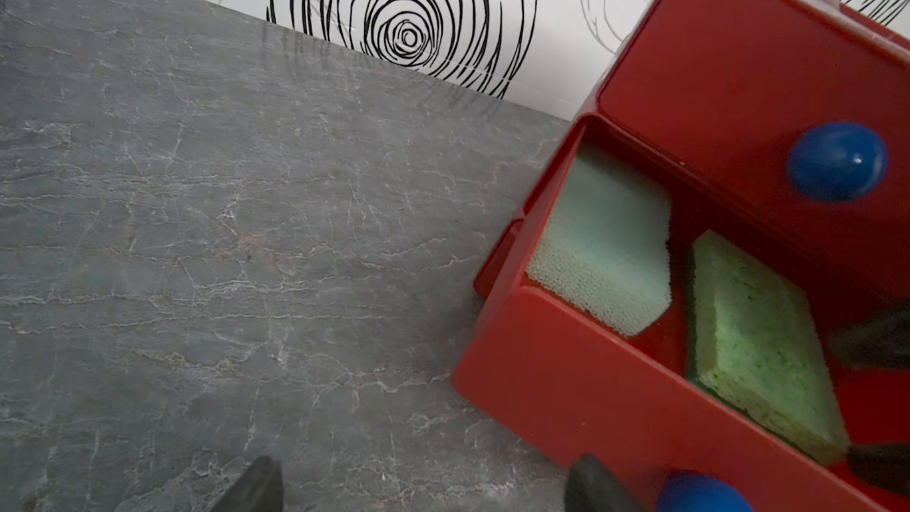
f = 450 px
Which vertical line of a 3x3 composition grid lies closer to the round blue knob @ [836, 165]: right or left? right
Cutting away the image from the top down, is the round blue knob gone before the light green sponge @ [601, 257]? yes
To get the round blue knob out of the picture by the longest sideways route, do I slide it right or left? left
